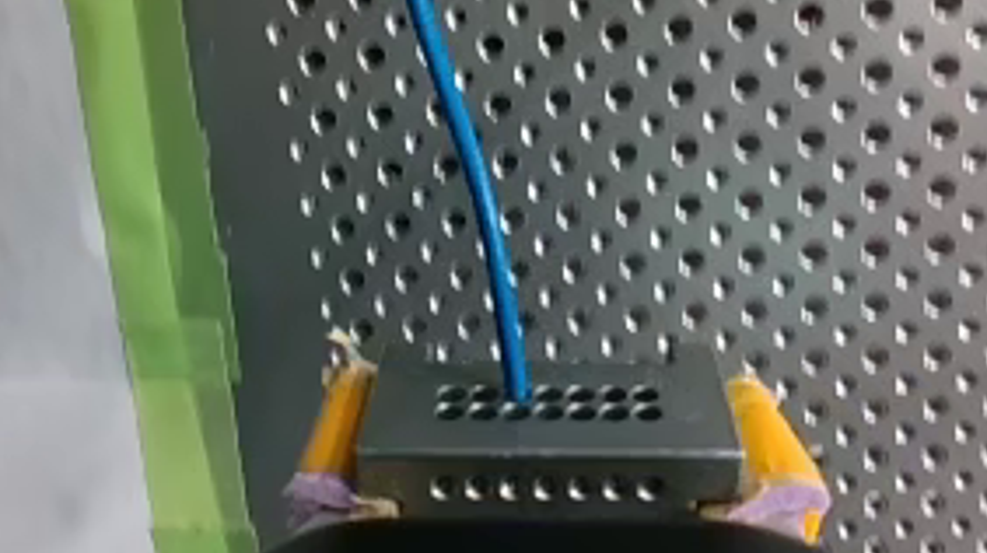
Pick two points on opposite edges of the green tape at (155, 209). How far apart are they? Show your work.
True size ~ 3.8 cm
Opposite edges: (107, 217), (207, 201)
Size in pixels = sqrt((207 - 107)**2 + (217 - 201)**2) = 101 px
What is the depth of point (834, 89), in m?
0.333
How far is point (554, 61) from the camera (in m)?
0.339
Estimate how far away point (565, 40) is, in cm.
34.0
